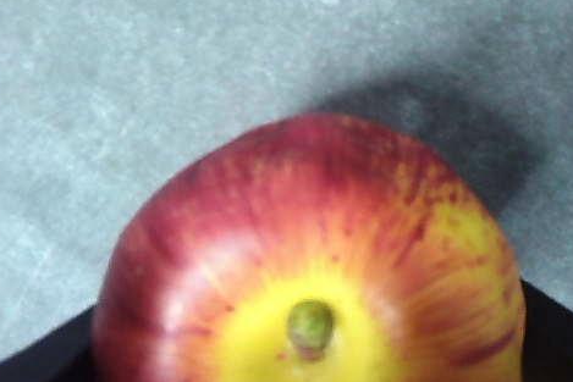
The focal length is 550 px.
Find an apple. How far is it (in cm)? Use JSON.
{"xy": [313, 299], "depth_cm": 7.5}
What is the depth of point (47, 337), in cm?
8.9
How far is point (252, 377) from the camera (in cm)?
7.6
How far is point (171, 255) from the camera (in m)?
0.076
